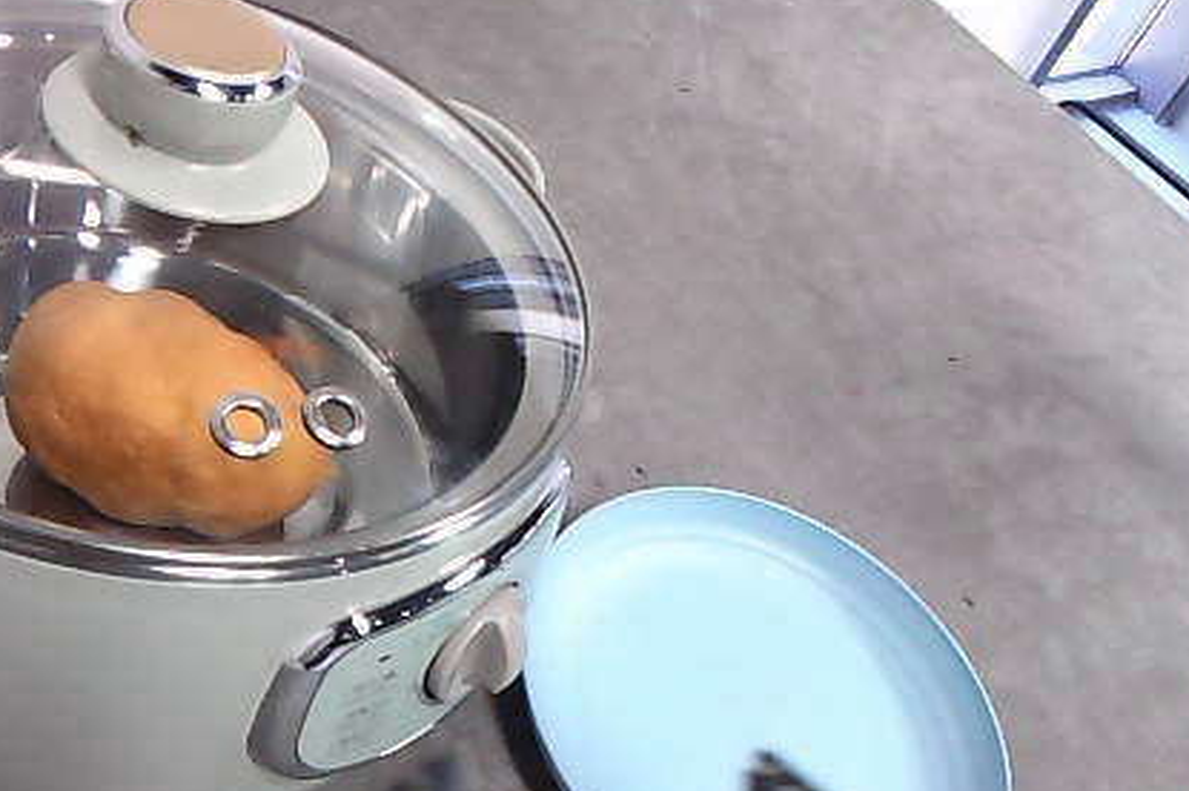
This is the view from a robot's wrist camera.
Any idea how far the orange-brown potato at (159, 408) is from the steamer at (35, 663)? Tell me briefly. Around 80 millimetres, point to point.
how far away is the steamer from the camera in this shot
Answer in a sentence. The camera is 304 millimetres from the steamer.
Confirm or deny: the orange-brown potato is wider than 40 millimetres. Yes
Report the longest visible dimension of the orange-brown potato. Tell me briefly. About 90 millimetres.
Estimate the distance from the camera to the orange-brown potato. Answer in a sentence. The orange-brown potato sits about 351 millimetres away.
